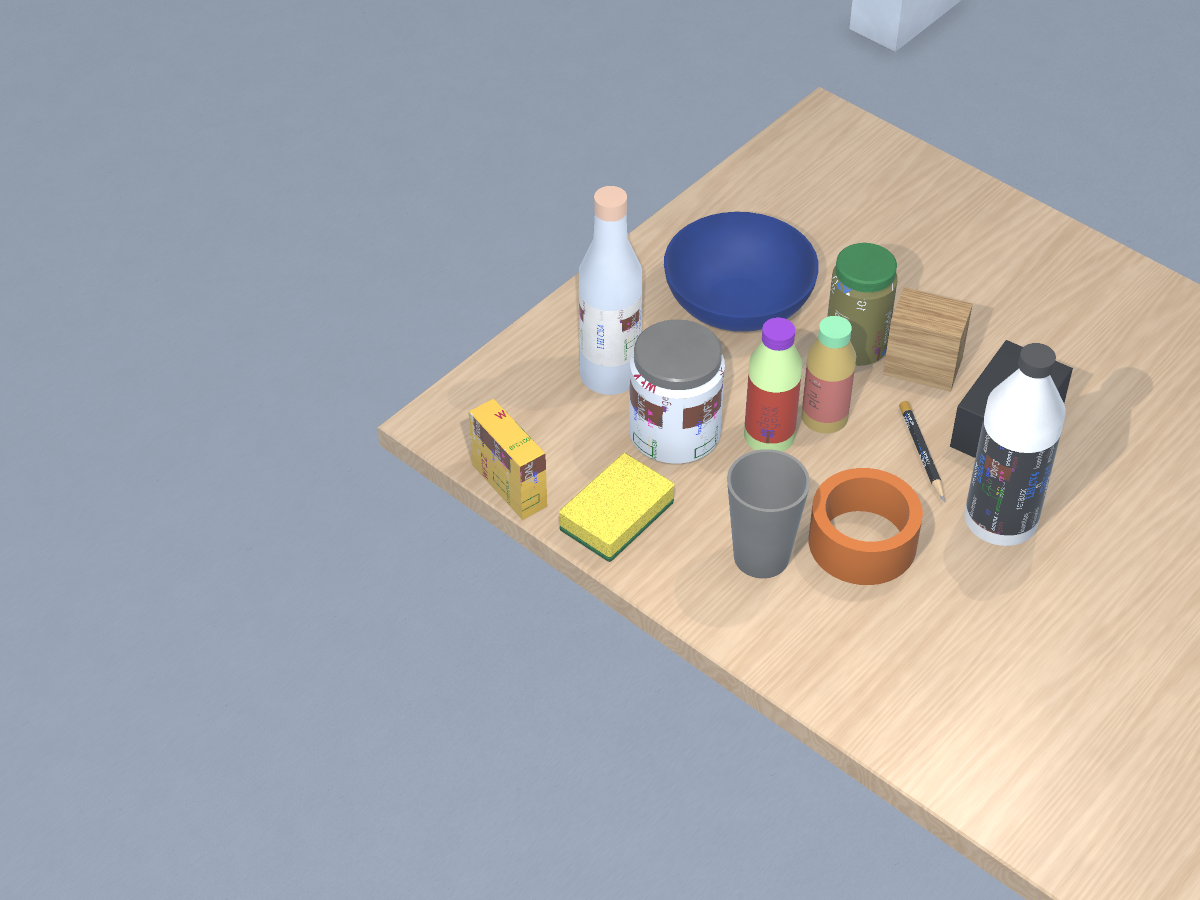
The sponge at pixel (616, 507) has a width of 0.07 m.
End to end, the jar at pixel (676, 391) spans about 0.14 m.
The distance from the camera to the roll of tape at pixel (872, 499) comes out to 1.88 m.
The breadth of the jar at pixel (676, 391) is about 0.09 m.
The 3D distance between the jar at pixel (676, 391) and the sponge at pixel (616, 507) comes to 0.12 m.
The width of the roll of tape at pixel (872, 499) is 0.10 m.
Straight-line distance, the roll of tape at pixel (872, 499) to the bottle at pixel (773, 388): 0.14 m.
